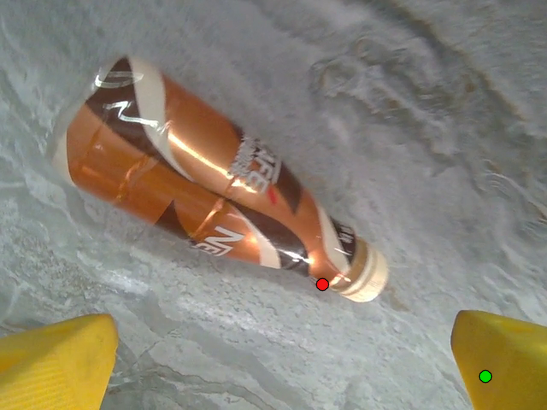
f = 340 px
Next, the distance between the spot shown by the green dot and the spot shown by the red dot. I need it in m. 0.099 metres
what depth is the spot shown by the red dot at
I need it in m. 0.175 metres
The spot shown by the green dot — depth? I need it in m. 0.079 metres
